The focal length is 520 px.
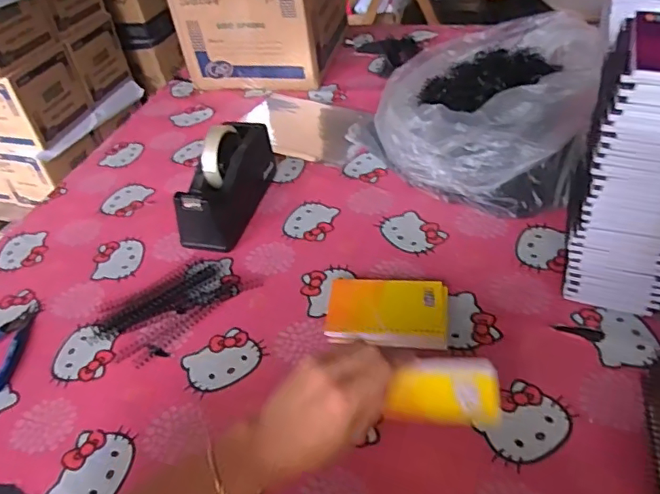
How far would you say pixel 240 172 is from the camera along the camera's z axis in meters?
0.742

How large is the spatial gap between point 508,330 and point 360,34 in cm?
90.8

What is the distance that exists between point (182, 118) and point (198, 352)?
1.991 ft

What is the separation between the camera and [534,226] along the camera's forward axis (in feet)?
2.303

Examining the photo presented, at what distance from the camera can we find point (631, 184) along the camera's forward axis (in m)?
0.483

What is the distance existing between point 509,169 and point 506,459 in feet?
1.198

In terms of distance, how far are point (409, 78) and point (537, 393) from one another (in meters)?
0.527

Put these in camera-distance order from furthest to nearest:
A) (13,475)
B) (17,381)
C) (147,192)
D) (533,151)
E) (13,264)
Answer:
1. (147,192)
2. (13,264)
3. (533,151)
4. (17,381)
5. (13,475)

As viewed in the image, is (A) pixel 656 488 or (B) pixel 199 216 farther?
(B) pixel 199 216

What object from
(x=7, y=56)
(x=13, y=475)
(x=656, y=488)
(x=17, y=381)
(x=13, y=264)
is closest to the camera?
(x=656, y=488)

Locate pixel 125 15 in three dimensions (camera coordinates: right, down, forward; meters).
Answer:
(-0.950, -1.081, 2.387)

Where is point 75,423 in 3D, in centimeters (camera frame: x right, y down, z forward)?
(-27.0, 18.6, 56.2)

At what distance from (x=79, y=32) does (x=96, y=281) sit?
1860mm

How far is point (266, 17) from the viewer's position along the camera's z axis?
0.997 metres

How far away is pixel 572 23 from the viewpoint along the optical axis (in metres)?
0.835

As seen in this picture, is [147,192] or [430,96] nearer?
[430,96]

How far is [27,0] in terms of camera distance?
6.229ft

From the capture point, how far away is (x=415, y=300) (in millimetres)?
610

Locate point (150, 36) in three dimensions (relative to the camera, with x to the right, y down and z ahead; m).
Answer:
(-0.874, -1.027, 2.498)

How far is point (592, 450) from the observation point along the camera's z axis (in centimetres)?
48.3

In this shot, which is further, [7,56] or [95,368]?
[7,56]

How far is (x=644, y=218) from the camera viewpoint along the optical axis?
50.1cm

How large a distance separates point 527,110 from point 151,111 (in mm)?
807
